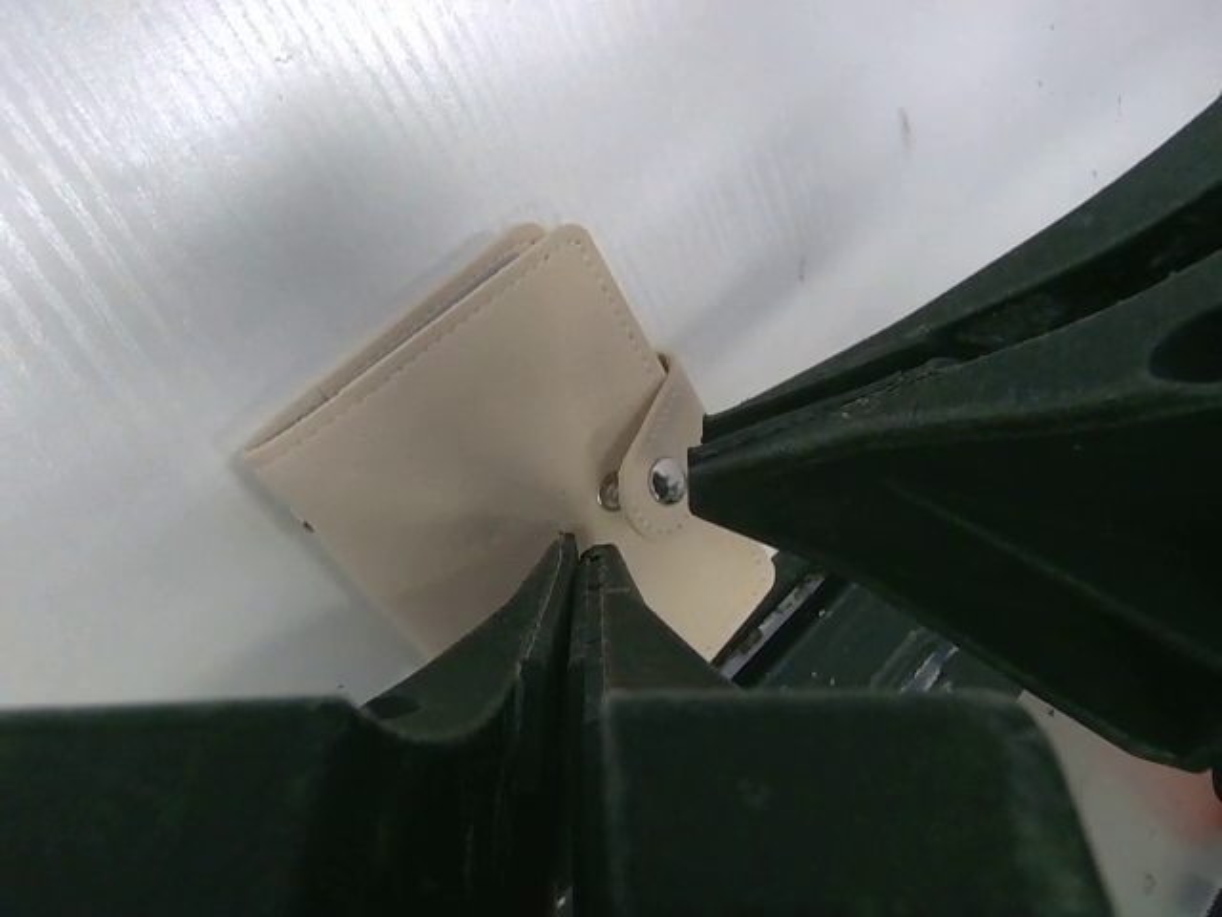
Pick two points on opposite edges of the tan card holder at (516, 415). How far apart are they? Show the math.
Actual size ≈ 8.0 cm
Opposite edges: (392, 617), (688, 382)
Apparent size = √((688 − 392)² + (617 − 382)²) = 378 px
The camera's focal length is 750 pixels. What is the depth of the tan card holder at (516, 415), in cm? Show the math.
Distance from the camera = focal length × actual size ÷ apparent size = 750 × 8.0 ÷ 378 = 15.9 cm
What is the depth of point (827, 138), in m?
0.208
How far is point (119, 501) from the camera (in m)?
0.126
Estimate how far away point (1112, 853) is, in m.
0.419
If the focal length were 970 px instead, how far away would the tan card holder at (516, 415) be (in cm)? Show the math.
Distance from the camera = focal length × actual size ÷ apparent size = 970 × 8.0 ÷ 378 = 20.5 cm
